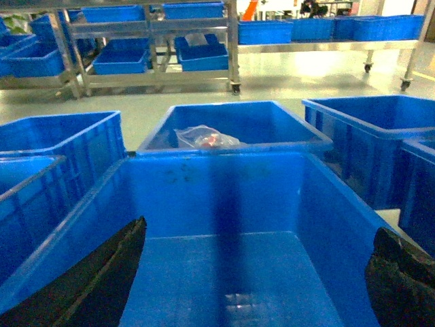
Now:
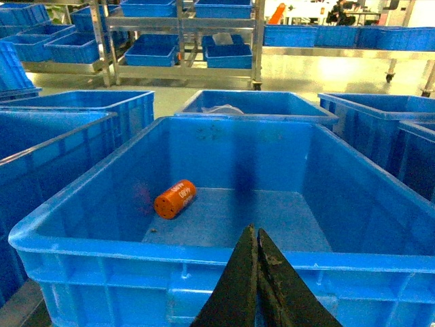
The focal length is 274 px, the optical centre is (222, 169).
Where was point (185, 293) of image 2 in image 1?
out of view
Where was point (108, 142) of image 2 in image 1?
[55, 198]
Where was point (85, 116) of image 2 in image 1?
[25, 164]
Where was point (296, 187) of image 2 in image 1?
[290, 225]
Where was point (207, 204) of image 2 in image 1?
[185, 261]
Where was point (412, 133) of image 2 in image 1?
[419, 157]
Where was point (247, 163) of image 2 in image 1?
[229, 204]
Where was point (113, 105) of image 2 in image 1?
[65, 142]
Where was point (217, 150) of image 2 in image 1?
[191, 193]
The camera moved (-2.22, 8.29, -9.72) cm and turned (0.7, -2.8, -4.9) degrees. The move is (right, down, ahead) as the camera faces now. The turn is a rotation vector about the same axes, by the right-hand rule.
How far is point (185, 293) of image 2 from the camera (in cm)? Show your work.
Match in image 1: out of view, so can't triangulate
Depth by eye ≈ 16.5 cm
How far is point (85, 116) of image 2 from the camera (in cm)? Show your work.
Match in image 1: (25, 164)
Lens distortion: small
With the camera's turn undone = (25, 164) rotated by (-0.7, 2.8, 4.9) degrees = (46, 152)
Shift in x = 46 − 85 = -39 px
Pixels from centre = 46 − 222 = -176 px
Depth = (focal length × move right − pixels from centre × move ahead) ÷ shift = (274 × (-2.22) − (-176) × (-9.72)) ÷ (-39) = (-608.28 − 1710.72) ÷ (-39) = -2319 ÷ (-39) = 59.5 cm
